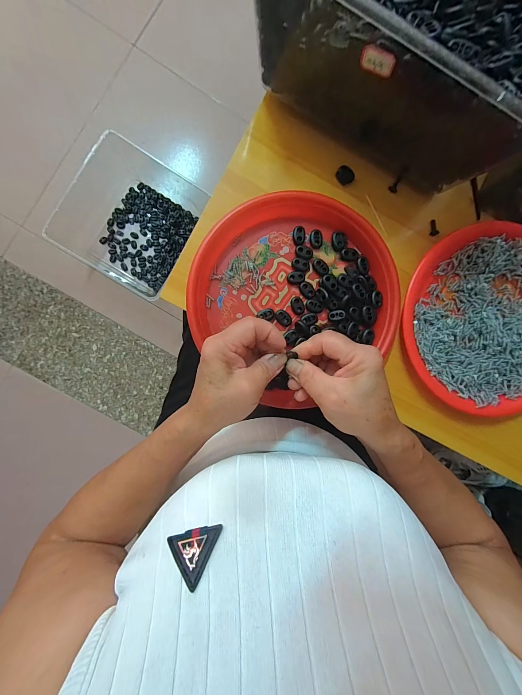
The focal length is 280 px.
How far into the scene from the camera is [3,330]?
31.48 inches

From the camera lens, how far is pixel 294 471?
23.0 centimetres

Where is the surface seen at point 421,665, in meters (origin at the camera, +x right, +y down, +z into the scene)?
(0.083, 0.164, 0.144)

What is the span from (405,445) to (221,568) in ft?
0.561

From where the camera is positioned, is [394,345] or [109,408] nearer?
[394,345]

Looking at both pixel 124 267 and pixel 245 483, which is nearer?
pixel 245 483

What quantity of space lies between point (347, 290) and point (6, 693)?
1.297ft

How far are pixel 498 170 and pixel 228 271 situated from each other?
0.348m

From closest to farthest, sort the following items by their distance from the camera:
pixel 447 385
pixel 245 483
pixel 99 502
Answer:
pixel 245 483, pixel 99 502, pixel 447 385

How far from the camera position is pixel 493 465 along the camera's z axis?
37.2cm

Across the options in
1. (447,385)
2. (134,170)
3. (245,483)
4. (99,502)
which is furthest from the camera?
(134,170)

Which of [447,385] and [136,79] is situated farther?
[136,79]

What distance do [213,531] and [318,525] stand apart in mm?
75

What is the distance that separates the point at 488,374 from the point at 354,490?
0.852 feet

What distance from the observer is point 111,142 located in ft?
2.253

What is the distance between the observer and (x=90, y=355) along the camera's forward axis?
0.812 meters

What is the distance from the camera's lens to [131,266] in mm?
815

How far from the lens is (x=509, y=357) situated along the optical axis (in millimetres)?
347

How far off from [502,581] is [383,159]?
1.425 ft

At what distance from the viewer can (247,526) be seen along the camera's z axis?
19.3cm

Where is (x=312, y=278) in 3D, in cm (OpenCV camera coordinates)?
(6.4, -8.7, 34.7)

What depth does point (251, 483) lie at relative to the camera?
0.216m

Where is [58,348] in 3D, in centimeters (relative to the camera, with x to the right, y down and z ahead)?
(-58.8, 0.3, 80.9)
